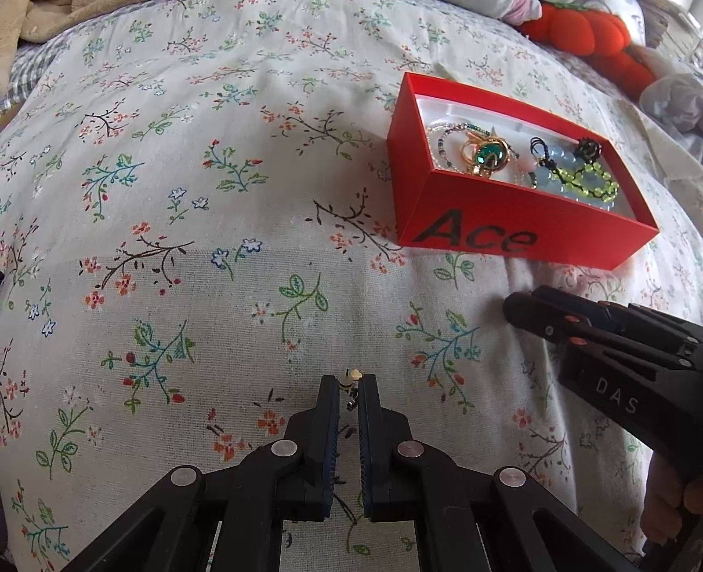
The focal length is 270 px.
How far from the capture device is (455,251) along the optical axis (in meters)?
0.177

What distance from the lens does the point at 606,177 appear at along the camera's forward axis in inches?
6.36

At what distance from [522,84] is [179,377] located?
504mm

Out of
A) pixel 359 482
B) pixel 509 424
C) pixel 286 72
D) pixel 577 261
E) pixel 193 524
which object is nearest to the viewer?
pixel 193 524

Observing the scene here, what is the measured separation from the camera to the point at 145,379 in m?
0.111

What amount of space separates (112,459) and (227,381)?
0.064 meters

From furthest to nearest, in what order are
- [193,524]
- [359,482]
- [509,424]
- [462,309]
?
[462,309] → [509,424] → [359,482] → [193,524]

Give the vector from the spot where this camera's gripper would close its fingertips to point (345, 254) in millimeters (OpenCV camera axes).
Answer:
(-3, -55, 25)

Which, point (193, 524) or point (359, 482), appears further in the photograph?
point (359, 482)

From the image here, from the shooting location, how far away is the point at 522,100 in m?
0.324

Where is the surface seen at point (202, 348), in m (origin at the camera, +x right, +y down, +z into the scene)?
(-0.062, 0.021, 0.123)

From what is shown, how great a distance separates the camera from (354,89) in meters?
0.229

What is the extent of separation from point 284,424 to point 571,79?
618 millimetres

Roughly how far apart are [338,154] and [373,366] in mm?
129

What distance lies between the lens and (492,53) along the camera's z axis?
0.323 m

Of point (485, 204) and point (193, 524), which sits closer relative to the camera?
point (193, 524)

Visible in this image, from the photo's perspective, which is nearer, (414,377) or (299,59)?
(414,377)

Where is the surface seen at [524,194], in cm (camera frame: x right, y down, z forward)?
(8.0, -4.8, 13.0)

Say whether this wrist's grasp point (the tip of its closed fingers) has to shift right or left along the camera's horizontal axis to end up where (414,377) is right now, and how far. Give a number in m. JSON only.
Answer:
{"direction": "right", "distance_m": 0.028}

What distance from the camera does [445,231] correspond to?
0.160 m

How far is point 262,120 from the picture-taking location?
191 mm

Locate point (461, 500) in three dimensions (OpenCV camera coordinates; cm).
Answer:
(2.4, 4.4, 5.8)

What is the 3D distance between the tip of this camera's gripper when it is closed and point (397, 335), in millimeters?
31

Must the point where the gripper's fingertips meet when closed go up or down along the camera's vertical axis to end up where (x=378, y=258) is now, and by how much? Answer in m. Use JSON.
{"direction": "up", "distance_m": 0.054}

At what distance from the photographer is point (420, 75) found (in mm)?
160

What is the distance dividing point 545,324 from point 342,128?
0.174m
